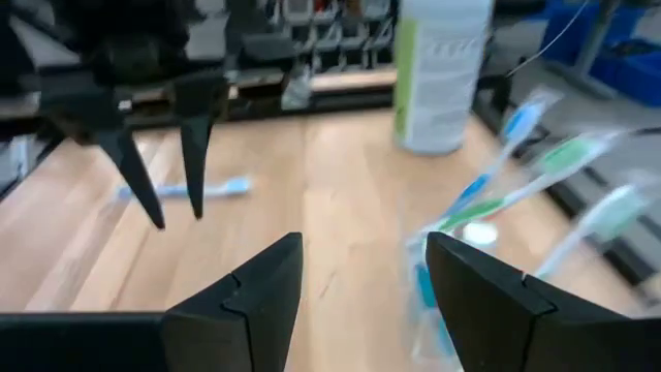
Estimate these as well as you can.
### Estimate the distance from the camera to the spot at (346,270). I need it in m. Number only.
0.343

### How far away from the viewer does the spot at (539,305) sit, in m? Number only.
0.061

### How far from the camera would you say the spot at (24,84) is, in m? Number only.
0.168

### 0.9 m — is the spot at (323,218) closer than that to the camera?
yes

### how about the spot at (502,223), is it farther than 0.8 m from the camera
no

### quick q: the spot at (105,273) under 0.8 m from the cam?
yes

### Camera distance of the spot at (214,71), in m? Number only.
0.189

